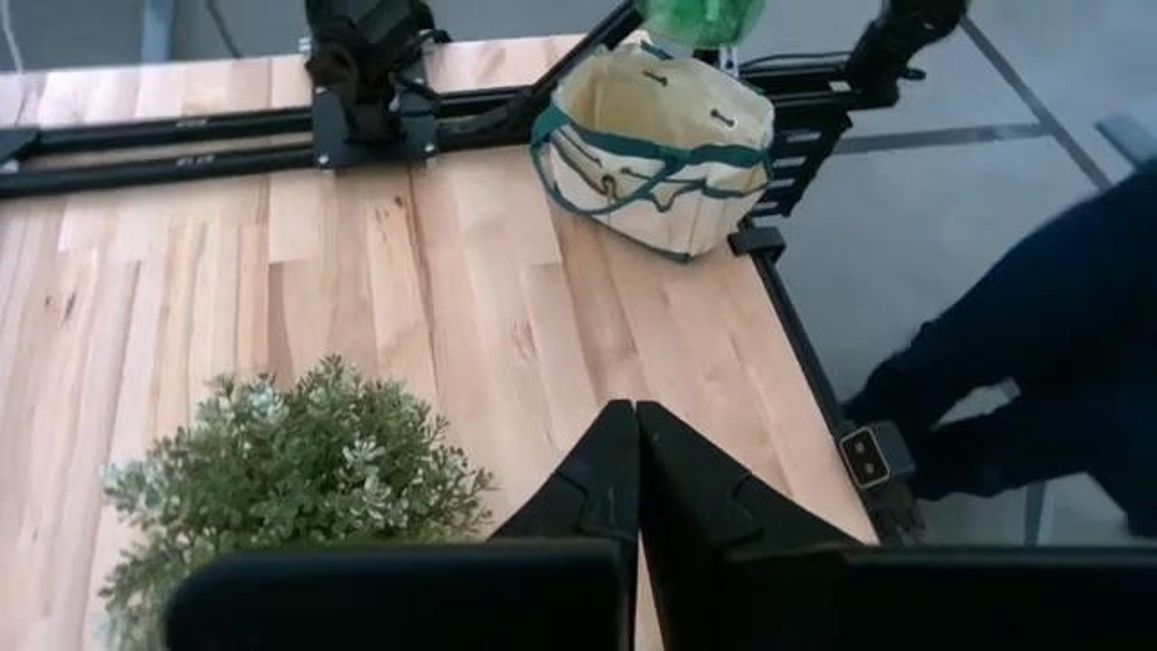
1. Which object, the bag at pixel [653, 127] or the bushy plant, has more distance to the camera?
The bag, by depth.
2. I'm about to grab the bag at pixel [653, 127]. How wide is it?
0.201 m wide.
